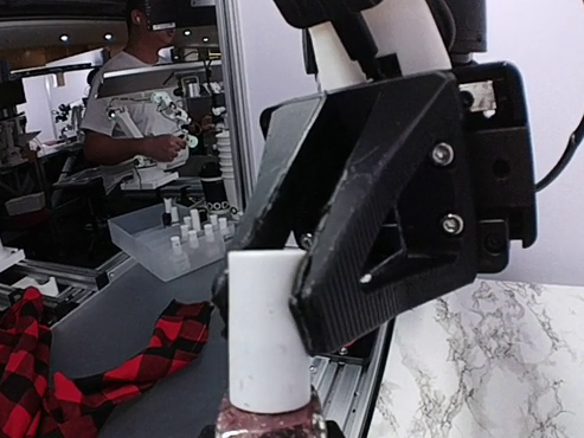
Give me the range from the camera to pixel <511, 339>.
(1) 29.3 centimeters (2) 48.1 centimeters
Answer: (2)
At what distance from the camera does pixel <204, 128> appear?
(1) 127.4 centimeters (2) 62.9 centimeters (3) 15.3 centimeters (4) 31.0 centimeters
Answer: (1)
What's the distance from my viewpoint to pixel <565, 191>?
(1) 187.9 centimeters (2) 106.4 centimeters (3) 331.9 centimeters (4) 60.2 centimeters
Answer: (4)
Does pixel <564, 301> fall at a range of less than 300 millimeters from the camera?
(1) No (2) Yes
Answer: (1)
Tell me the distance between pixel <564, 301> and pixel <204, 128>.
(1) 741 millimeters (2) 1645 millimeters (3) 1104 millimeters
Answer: (3)
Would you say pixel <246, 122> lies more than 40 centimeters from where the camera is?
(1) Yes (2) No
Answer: (1)
